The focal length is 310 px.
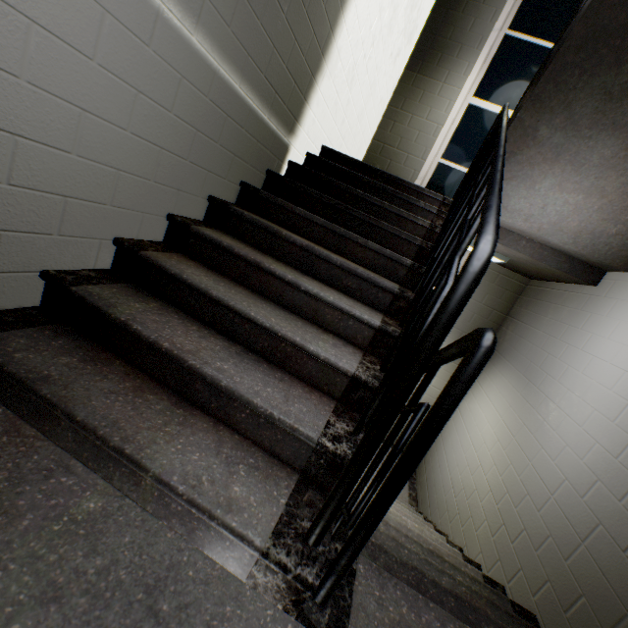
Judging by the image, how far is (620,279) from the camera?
2721 millimetres

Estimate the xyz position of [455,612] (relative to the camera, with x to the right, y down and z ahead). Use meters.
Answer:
(0.59, 1.25, 1.31)

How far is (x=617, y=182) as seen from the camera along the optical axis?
2123 mm

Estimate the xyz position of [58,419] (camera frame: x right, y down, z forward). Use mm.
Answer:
(-833, 344, 1023)

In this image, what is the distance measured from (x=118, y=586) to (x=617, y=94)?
3.05 m

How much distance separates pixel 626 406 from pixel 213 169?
121 inches

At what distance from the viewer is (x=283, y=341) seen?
143cm

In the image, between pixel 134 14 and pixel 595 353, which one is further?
pixel 595 353

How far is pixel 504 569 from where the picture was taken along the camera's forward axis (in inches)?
91.1

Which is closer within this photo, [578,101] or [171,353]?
[171,353]

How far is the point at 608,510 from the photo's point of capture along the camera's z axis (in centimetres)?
182

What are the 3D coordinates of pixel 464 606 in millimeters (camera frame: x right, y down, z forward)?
(649, 1263, 1354)

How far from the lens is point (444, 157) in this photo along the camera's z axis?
4746 millimetres

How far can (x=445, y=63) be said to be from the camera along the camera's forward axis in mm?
4406

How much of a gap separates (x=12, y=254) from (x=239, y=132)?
1422 mm

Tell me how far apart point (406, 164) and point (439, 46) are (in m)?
1.57

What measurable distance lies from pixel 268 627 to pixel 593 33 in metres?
2.85

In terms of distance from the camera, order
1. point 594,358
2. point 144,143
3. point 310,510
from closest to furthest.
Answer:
point 310,510 → point 144,143 → point 594,358

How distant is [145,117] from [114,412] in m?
1.26

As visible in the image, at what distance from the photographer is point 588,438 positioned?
221 cm

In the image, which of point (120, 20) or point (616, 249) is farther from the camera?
point (616, 249)

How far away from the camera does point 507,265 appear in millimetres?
4234

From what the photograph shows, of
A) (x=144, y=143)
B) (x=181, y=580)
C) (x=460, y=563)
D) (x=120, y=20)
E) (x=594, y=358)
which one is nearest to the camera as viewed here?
(x=181, y=580)
